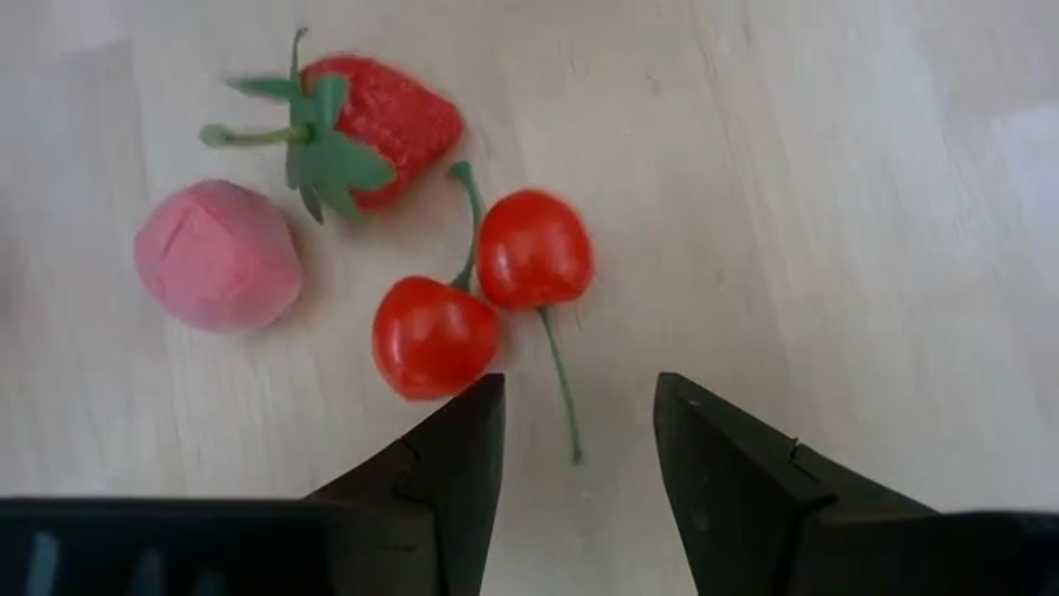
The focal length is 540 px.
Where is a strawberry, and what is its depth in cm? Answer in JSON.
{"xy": [368, 121], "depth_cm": 10.2}
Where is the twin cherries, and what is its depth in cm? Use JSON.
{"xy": [436, 340], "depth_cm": 10.3}
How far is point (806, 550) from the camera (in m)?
0.057
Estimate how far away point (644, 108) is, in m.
0.123
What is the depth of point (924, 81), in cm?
11.9
